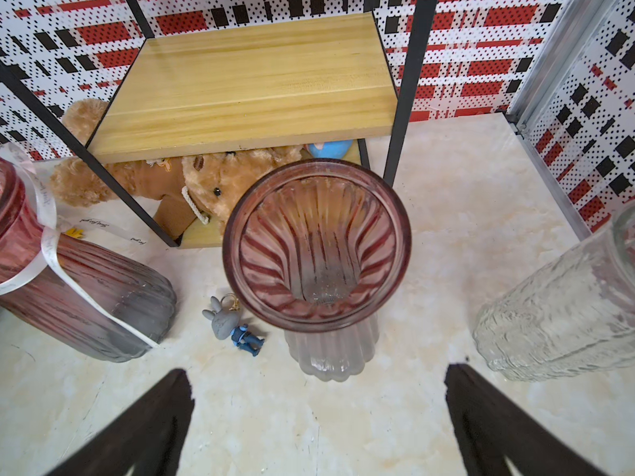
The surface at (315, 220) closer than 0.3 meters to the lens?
Yes.
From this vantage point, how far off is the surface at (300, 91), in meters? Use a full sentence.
The distance between the lens and the surface at (300, 91) is 0.266 meters.
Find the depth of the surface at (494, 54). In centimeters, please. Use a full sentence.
Measured from the camera, the surface at (494, 54) is 43.7 centimeters away.
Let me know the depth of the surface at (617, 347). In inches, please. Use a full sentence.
In camera coordinates, the surface at (617, 347) has a depth of 6.5 inches.
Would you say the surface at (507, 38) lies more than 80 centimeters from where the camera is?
No.
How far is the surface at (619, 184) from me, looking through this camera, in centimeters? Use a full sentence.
The camera sees the surface at (619, 184) at a depth of 37.0 centimeters.
